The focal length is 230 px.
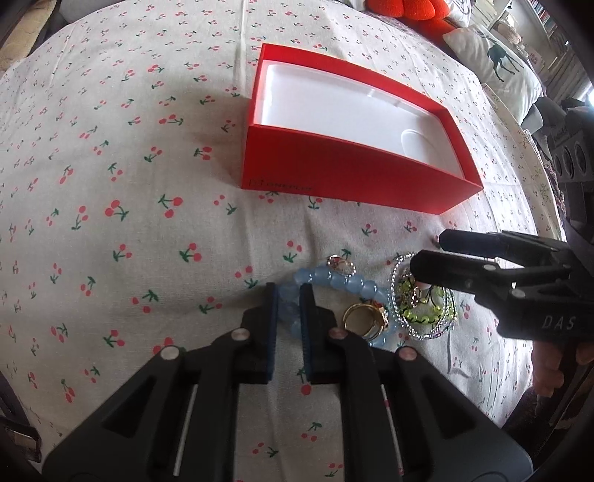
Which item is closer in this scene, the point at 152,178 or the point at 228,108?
the point at 152,178

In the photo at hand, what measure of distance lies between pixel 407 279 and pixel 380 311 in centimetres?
3.5

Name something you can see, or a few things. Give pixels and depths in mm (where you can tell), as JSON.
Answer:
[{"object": "cherry-print cloth", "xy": [111, 167], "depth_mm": 114}, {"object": "pale blue chunky-bead bracelet", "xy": [334, 280]}, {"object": "gold ring", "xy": [366, 320]}]

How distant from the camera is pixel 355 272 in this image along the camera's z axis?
13.5cm

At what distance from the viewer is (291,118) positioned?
0.394 ft

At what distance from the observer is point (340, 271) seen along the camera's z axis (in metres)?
0.133

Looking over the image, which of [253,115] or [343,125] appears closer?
[253,115]

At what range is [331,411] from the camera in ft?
0.330

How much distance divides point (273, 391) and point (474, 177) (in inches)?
8.15

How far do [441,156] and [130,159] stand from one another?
0.236 meters

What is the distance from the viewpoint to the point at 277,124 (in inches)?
4.52

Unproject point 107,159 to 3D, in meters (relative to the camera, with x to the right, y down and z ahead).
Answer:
(-0.122, -0.050, 0.115)

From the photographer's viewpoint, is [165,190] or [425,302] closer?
[165,190]

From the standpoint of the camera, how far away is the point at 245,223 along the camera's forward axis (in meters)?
0.129

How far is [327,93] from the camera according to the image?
136 millimetres

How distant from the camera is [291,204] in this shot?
14.2 cm

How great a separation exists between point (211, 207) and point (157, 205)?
33 millimetres

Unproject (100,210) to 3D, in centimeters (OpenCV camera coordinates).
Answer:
(-11.3, -1.4, 10.4)
